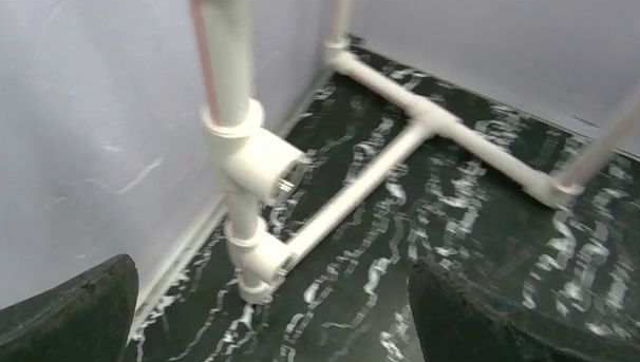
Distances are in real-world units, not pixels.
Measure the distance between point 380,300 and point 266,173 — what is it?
1.091 feet

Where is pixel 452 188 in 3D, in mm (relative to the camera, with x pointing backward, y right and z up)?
(-642, 179, -11)

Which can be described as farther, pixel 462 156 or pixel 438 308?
pixel 462 156

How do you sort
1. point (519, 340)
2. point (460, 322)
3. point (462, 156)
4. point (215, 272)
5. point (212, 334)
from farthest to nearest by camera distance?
point (462, 156) → point (215, 272) → point (212, 334) → point (460, 322) → point (519, 340)

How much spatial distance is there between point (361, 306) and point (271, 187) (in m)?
0.315

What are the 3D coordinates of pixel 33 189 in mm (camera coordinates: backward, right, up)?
(-315, -210, -6)

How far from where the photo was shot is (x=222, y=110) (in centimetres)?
23.7

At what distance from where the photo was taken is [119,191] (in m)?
0.415

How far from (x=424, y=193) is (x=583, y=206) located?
0.217 metres

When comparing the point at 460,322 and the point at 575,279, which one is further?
the point at 575,279

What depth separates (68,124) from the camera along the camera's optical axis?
320 millimetres

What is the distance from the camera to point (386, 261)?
0.571m

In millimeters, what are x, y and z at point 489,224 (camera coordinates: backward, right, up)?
(-616, 220, -58)

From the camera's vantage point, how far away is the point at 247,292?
494mm

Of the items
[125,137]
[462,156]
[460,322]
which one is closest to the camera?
[460,322]

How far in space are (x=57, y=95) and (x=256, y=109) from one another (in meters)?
0.151

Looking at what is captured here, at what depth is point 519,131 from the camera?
71.2 centimetres

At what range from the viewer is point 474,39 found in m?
0.713

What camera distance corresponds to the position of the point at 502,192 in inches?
25.44

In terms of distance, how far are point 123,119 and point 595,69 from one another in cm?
62.1

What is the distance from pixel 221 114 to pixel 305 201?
376mm

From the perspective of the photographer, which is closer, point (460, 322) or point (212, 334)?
point (460, 322)

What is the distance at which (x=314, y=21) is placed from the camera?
663mm
